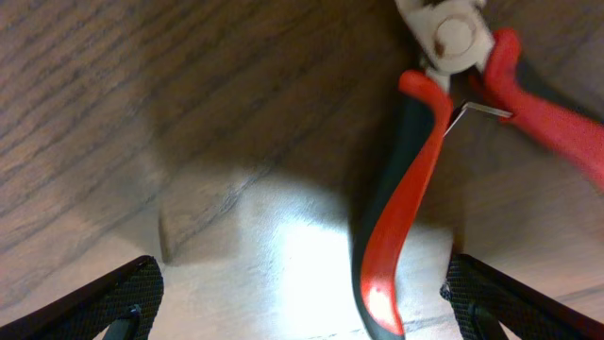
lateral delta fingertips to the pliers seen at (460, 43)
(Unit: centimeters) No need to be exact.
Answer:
3 to the right
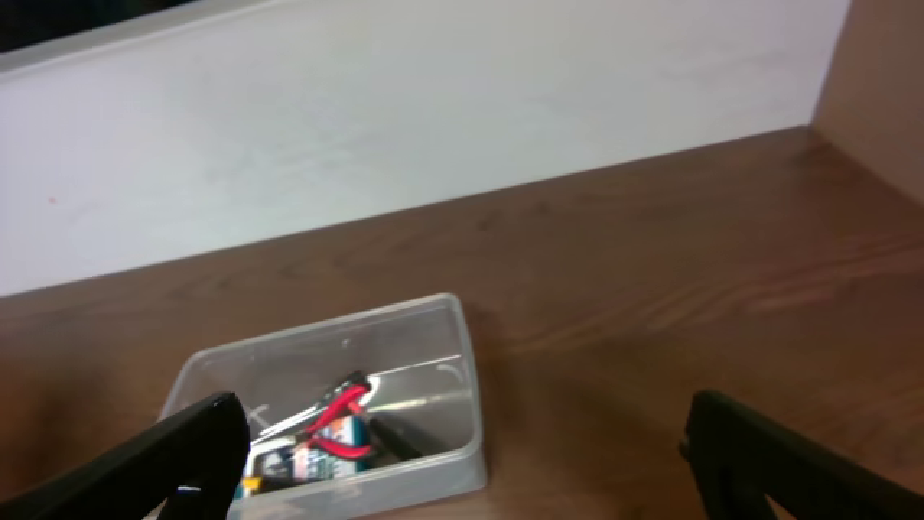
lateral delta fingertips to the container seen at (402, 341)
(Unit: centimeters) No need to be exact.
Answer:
7 to the left
